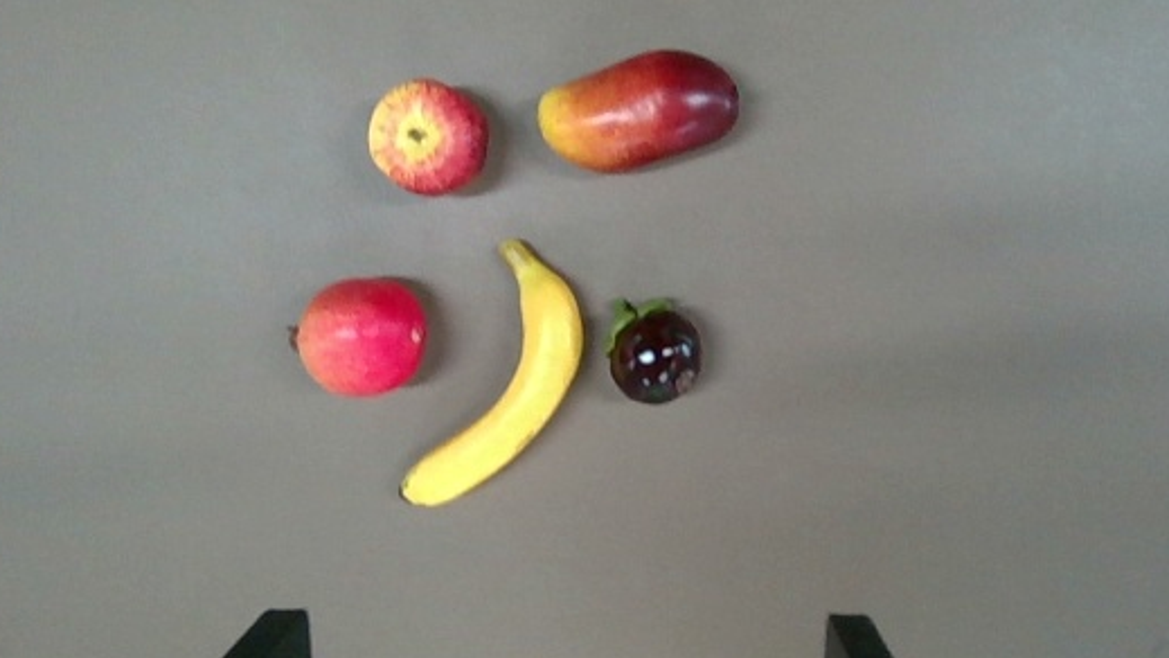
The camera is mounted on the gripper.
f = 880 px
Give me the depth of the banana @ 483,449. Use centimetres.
57

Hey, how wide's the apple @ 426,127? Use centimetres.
7

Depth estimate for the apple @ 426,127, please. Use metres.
0.51

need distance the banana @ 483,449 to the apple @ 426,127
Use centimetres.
21

